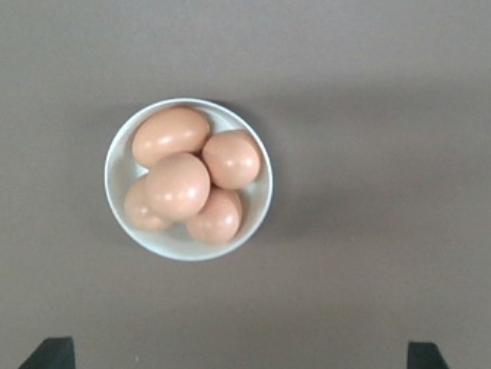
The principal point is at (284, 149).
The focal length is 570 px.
Identify the orange-brown egg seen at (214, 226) and give its position relative to the camera as x, y, z in cm, using the axes x forward, y right, z down.
=> 39.8, -4.9, 5.4
